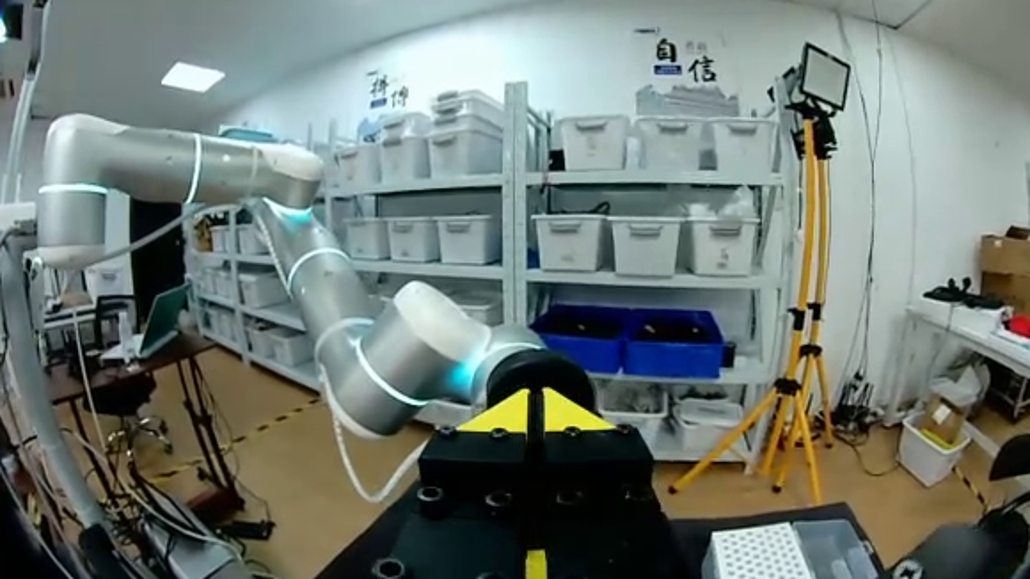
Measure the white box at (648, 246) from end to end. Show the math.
Real size ~ 24.4 cm
Opposite edges: (615, 246), (677, 246)
Size in the image = 677 - 615 = 62 px
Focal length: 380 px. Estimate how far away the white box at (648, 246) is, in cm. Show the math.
Depth = focal length * real size / size in the image = 380 * 24.4 / 62 = 149.5 cm
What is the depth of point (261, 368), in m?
2.433
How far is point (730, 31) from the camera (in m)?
1.722
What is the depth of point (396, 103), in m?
2.365
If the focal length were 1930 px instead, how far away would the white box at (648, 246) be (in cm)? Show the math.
Depth = focal length * real size / size in the image = 1930 * 24.4 / 62 = 759.5 cm
